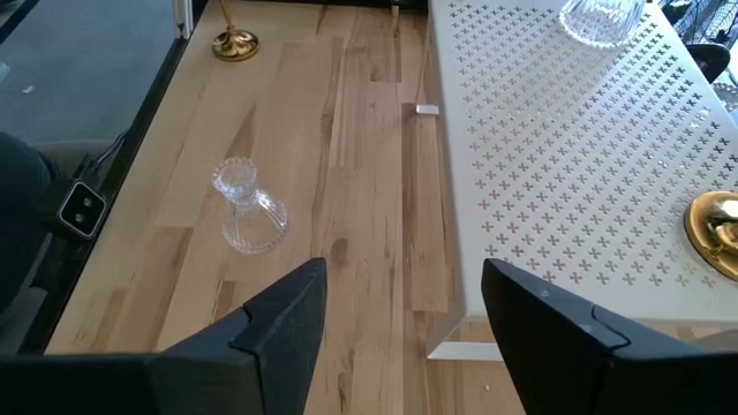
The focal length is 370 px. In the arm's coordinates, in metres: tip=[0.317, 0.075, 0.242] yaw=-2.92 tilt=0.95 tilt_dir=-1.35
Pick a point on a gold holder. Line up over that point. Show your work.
Gold holder: pixel (710, 217)
Going straight down, the gripper lands at: (387, 392)
Offset right in the picture: about 0.205 m
Offset up in the picture: about 0.081 m
Picture right, in the arm's axes = (cos(yaw), sin(yaw)) = (cos(-2.92), sin(-2.92)) = (-0.976, -0.220)
Picture up, in the arm's axes = (-sin(yaw), cos(yaw)) = (0.220, -0.976)
Move = offset right * picture right + offset up * picture up = 0.205 * (-0.976, -0.220) + 0.081 * (0.220, -0.976) = (-0.182, -0.124) m
Goal = tip + move = (0.317, 0.075) + (-0.182, -0.124) = (0.135, -0.049) m
Distance to move = sqrt((-0.182)^2 + (-0.124)^2) = 0.220 m
Lined up already (within 0.02 m)? 0.220 >= 0.02, so no
